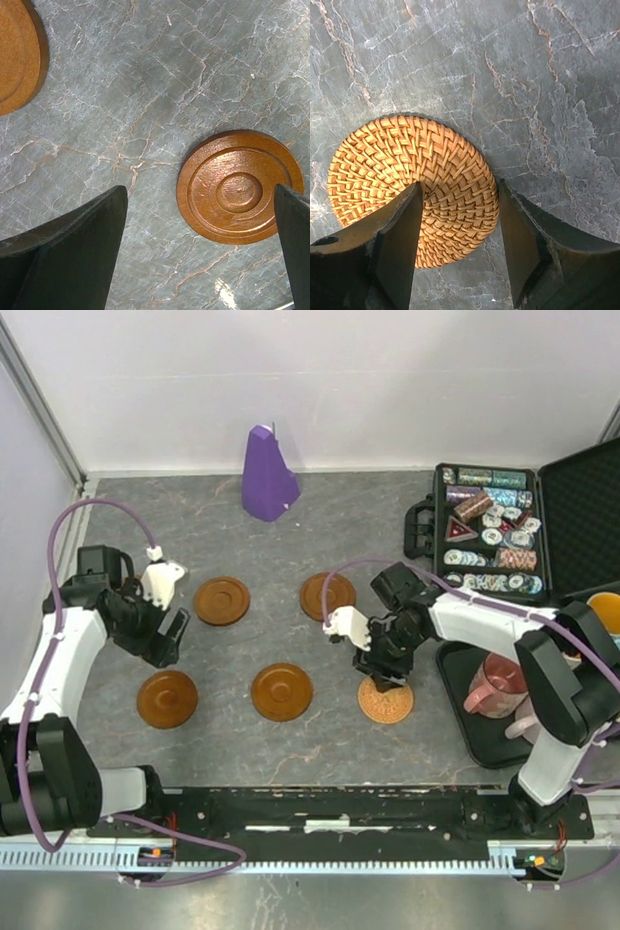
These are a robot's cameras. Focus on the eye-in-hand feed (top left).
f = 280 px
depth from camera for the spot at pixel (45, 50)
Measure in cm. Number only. 21.4
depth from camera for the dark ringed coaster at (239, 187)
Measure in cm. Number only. 22.9
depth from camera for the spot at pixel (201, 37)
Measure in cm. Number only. 19.8
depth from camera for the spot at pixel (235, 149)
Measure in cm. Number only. 21.6
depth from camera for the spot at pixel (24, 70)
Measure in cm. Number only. 21.7
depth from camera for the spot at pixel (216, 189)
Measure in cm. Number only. 23.2
